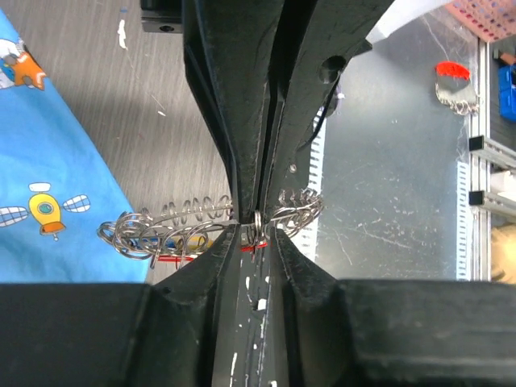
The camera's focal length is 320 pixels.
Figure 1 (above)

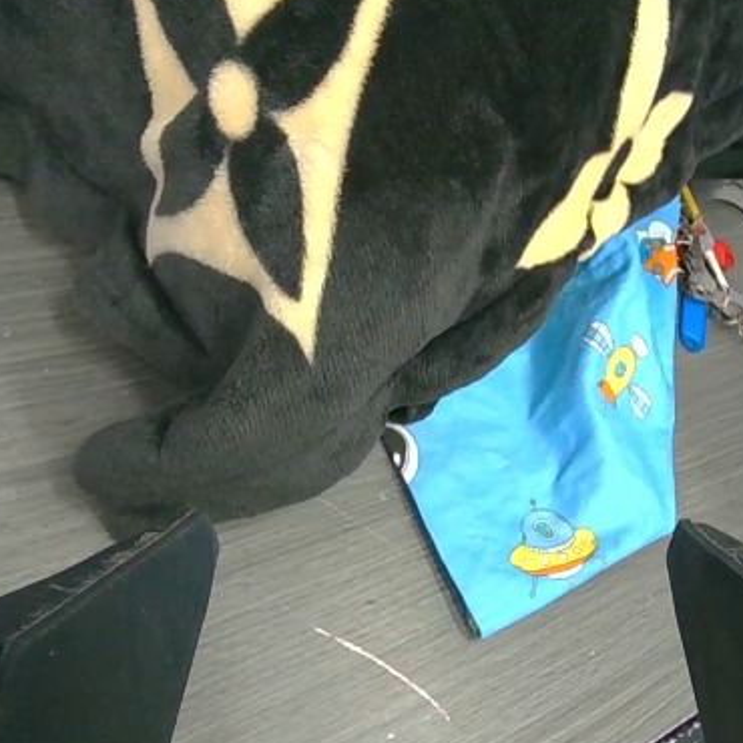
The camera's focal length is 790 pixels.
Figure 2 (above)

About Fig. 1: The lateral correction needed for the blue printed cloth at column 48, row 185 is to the left.
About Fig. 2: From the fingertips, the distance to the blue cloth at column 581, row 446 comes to 30.1 centimetres.
